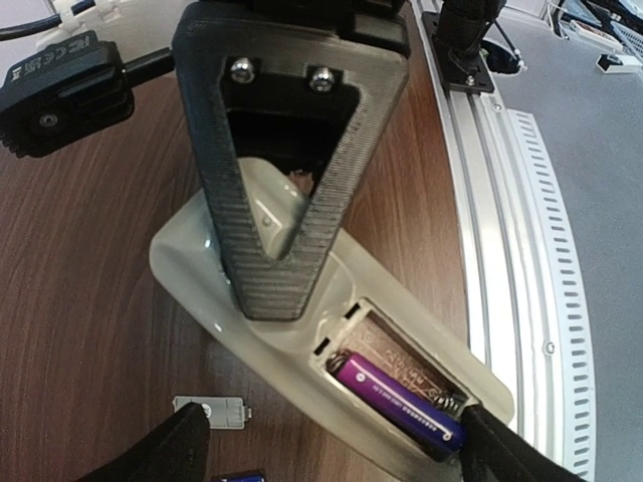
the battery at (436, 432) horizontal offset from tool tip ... right: 30 millimeters
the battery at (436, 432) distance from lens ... 86 millimeters
